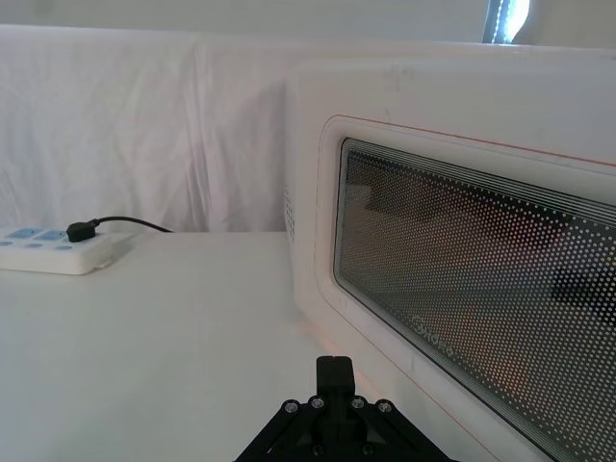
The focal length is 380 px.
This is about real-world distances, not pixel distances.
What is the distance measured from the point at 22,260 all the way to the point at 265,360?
1.171 ft

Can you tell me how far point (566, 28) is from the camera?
2.753ft

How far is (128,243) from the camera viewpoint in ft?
1.84

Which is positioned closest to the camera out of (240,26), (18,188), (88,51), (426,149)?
(426,149)

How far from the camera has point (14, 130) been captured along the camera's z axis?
0.60 metres

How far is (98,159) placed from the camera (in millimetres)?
622

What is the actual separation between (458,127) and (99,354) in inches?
13.59

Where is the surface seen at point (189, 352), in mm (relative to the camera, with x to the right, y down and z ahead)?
(-111, 112, 347)

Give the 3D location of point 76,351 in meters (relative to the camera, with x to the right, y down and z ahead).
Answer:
(-0.212, 0.110, 0.343)

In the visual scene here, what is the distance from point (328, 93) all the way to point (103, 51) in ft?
1.52

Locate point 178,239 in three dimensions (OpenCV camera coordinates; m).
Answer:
(-0.205, 0.013, 0.589)

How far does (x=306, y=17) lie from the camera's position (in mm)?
815

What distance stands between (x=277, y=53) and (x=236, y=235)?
29.5 centimetres

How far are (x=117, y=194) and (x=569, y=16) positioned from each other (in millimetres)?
1002

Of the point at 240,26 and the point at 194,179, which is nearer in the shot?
the point at 194,179

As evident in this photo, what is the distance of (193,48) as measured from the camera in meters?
0.58

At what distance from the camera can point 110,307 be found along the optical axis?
41.0cm

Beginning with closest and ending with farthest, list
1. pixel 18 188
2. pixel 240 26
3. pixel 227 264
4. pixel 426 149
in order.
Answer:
pixel 426 149 → pixel 227 264 → pixel 18 188 → pixel 240 26

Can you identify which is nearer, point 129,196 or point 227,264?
point 227,264

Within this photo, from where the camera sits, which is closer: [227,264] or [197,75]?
[227,264]

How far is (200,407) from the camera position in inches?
11.34

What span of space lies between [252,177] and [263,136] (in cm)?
7.4

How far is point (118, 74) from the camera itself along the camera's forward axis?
0.58 metres
